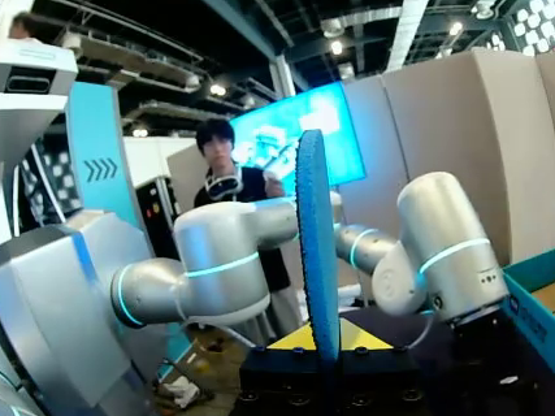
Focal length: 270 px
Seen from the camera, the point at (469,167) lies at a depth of 144 centimetres.
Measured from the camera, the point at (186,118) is 566 centimetres away.
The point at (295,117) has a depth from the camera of 172 centimetres.
